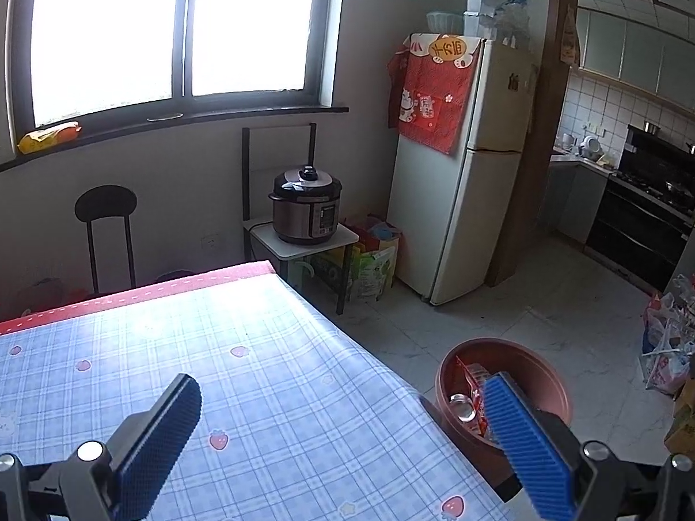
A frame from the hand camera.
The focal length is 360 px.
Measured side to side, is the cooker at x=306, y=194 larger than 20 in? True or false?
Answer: False
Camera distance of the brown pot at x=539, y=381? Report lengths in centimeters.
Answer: 59.9
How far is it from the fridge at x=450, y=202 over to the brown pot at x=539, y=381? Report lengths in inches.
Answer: 45.0
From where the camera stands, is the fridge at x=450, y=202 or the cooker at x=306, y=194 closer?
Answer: cooker
